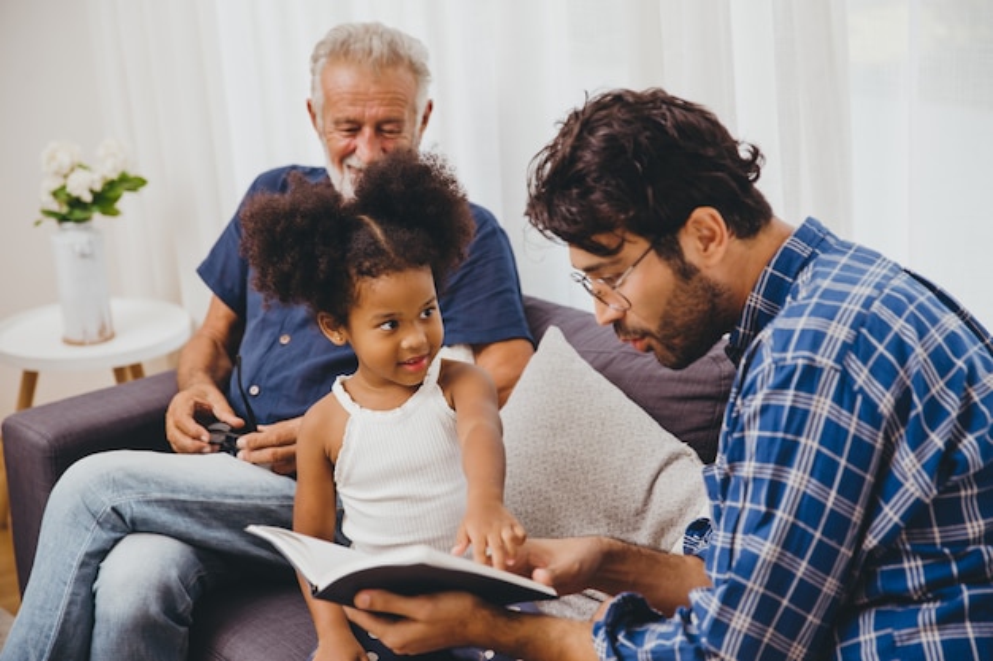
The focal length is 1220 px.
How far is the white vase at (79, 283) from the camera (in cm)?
310.7
